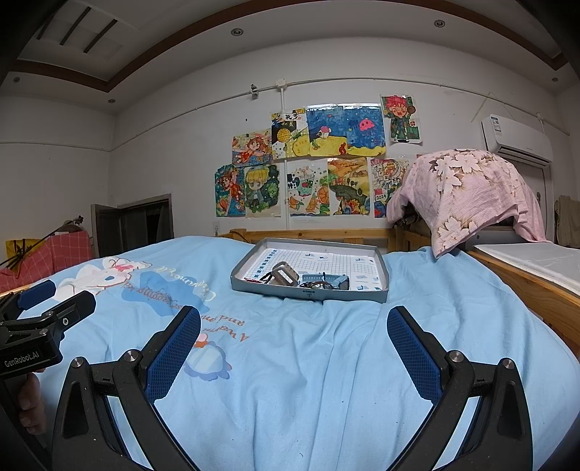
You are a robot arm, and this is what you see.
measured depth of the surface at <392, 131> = 118.1 centimetres
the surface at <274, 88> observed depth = 131.3 centimetres
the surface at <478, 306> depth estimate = 23.8 centimetres
